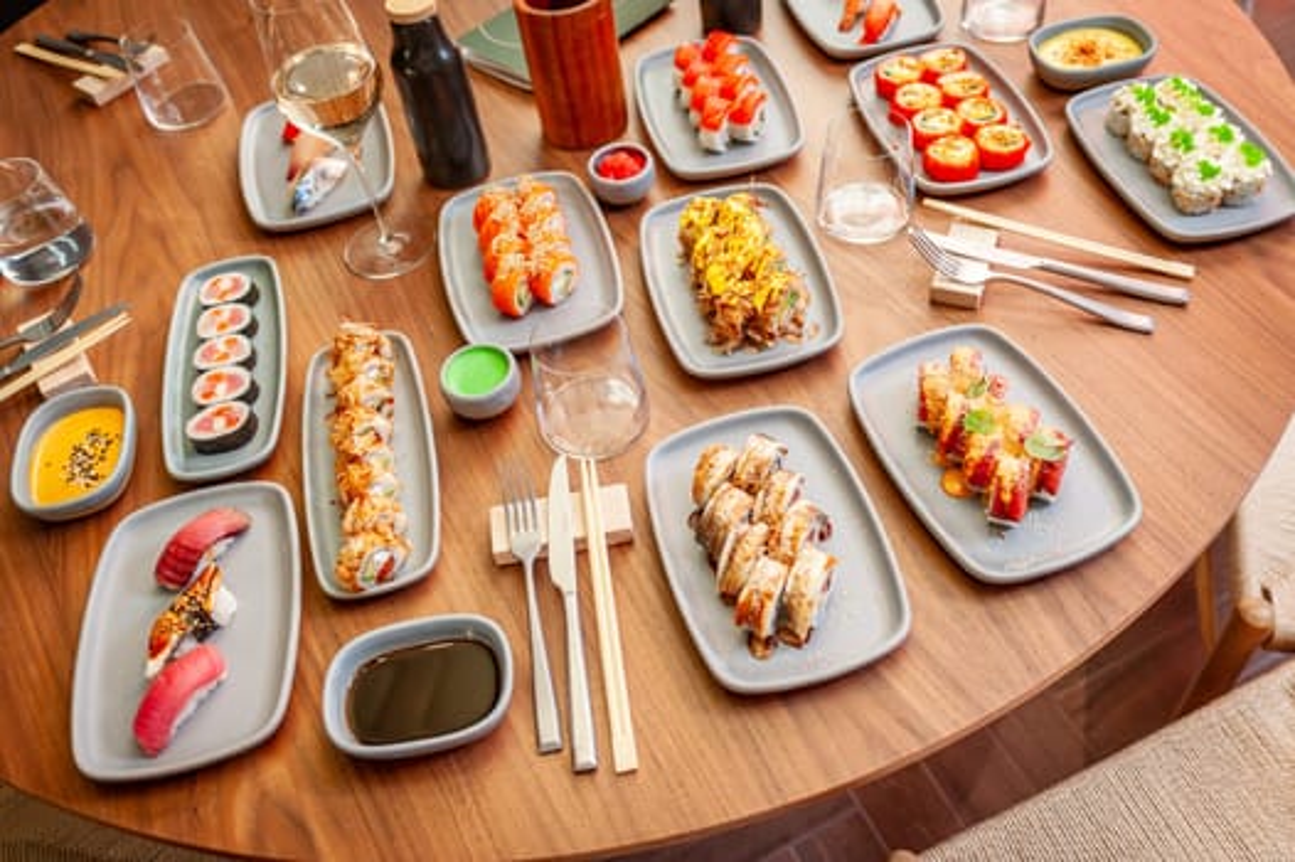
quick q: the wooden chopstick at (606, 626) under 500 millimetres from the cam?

no

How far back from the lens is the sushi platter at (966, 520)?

about 1000 millimetres

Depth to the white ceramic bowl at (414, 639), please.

about 980 millimetres

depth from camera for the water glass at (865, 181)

about 1219 millimetres

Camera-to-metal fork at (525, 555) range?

about 1003 millimetres

